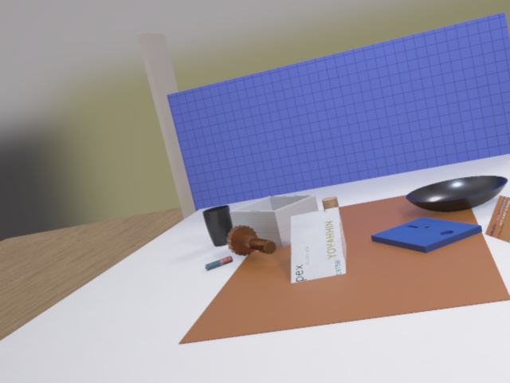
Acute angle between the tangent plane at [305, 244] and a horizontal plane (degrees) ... 23
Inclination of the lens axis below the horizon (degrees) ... 9
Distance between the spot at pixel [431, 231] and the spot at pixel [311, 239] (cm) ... 16
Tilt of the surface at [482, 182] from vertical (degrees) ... 45
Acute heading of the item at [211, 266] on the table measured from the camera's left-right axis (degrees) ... 27
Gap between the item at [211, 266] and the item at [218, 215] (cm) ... 12
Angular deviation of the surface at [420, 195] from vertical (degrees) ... 45
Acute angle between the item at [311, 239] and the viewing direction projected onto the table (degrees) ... 10
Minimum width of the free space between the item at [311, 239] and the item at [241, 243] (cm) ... 3
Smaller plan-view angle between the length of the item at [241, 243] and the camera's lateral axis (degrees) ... 63
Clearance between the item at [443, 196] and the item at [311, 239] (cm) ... 13
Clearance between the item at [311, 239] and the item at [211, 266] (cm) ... 11
